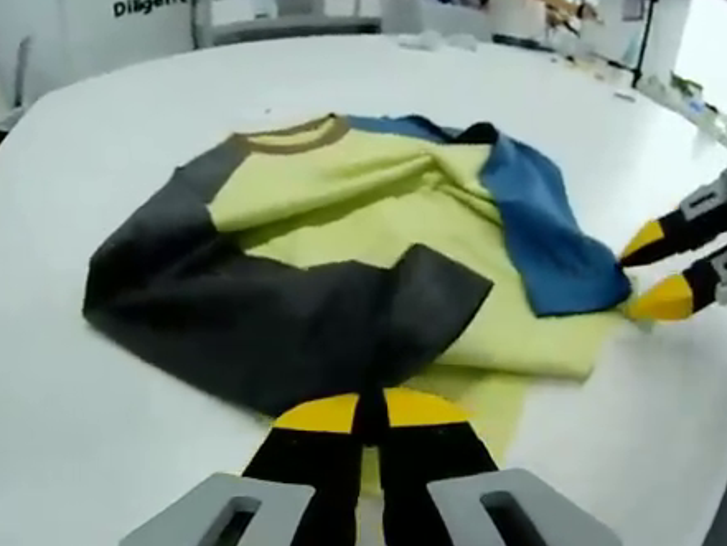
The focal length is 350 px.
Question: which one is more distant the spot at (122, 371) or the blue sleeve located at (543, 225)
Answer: the blue sleeve located at (543, 225)

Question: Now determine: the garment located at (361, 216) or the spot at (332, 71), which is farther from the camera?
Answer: the spot at (332, 71)

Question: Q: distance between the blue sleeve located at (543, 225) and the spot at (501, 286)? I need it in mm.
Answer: approximately 64 mm

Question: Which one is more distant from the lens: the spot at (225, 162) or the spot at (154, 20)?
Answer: the spot at (154, 20)

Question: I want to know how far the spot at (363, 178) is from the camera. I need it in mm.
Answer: approximately 261 mm

